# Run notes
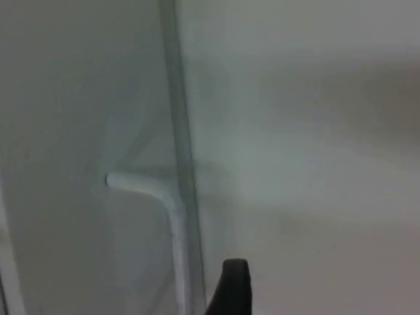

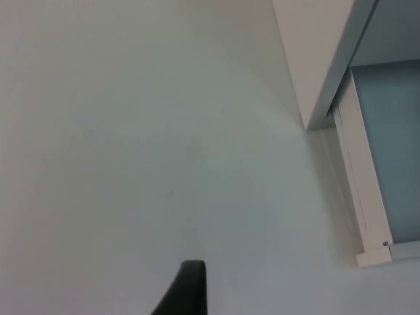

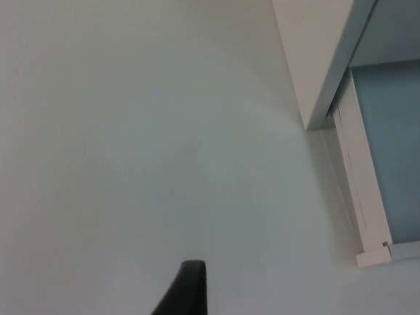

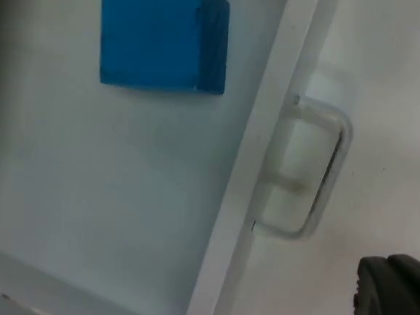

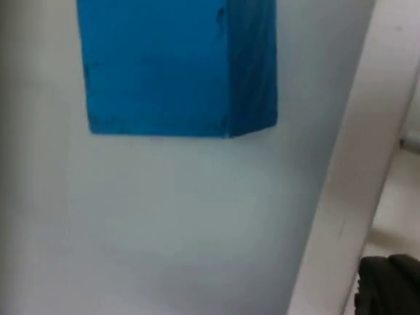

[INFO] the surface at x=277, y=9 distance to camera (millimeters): 176
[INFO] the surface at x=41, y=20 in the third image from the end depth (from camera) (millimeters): 529
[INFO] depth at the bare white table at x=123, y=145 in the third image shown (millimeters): 452
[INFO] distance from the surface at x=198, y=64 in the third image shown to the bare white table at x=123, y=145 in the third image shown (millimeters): 127
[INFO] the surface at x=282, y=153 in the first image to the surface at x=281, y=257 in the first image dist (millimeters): 45
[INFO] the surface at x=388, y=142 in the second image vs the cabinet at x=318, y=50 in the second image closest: cabinet at x=318, y=50 in the second image
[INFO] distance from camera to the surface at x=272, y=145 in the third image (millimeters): 451
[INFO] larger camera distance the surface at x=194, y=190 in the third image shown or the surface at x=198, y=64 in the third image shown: surface at x=198, y=64 in the third image shown
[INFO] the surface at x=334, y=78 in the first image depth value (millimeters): 159
